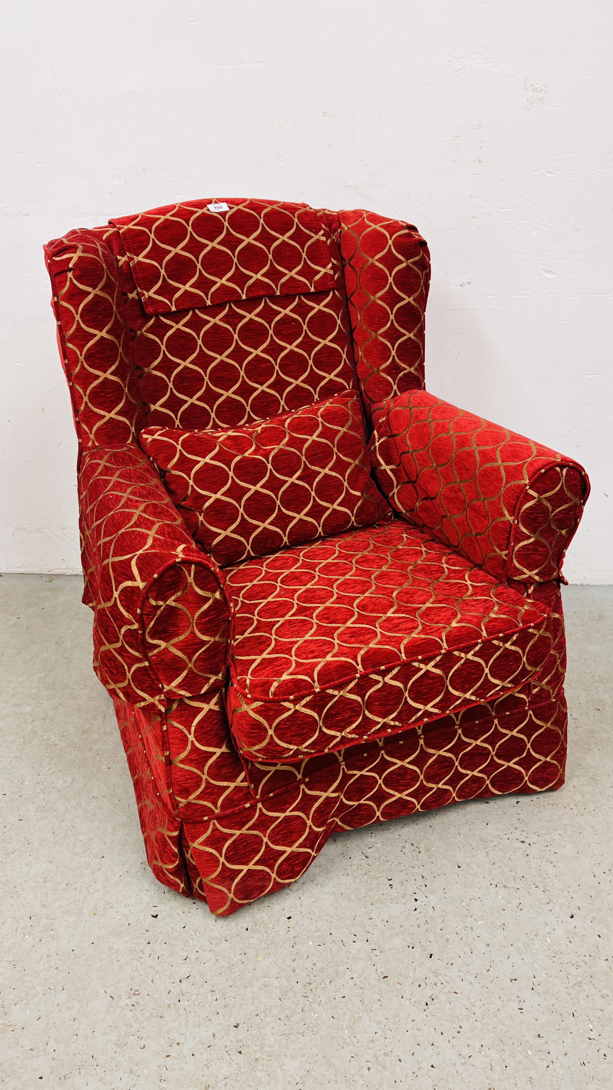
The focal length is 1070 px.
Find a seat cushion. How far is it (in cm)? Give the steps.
Location: (369, 640)
Opposite edges: (231, 666), (545, 609)
Apparent size = sqrt((545 - 231)^2 + (666 - 609)^2) = 319 px
Actual size ≈ 52.0 cm
Depth = focal length * actual size / apparent size = 1070 * 52.0 / 319 = 174.4 cm
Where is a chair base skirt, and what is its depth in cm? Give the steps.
Location: (344, 798)
Opposite edges: (147, 850), (563, 736)
Apparent size = sqrt((563 - 147)^2 + (850 - 736)^2) = 431 px
Actual size ≈ 73.9 cm
Depth = focal length * actual size / apparent size = 1070 * 73.9 / 431 = 183.5 cm
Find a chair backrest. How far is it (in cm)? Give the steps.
Location: (236, 313)
Opposite edges: (59, 332), (425, 293)
Apparent size = sqrt((425 - 59)^2 + (332 - 293)^2) = 368 px
Actual size ≈ 73.3 cm
Depth = focal length * actual size / apparent size = 1070 * 73.3 / 368 = 213.1 cm
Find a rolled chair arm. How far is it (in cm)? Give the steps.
Location: (148, 584)
Opposite edges: (107, 447), (179, 695)
Apparent size = sqrt((179 - 107)^2 + (695 - 447)^2) = 258 px
Actual size ≈ 39.4 cm
Depth = focal length * actual size / apparent size = 1070 * 39.4 / 258 = 163.4 cm
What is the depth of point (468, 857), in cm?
186.9
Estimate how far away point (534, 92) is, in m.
2.471
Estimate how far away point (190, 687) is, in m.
1.652
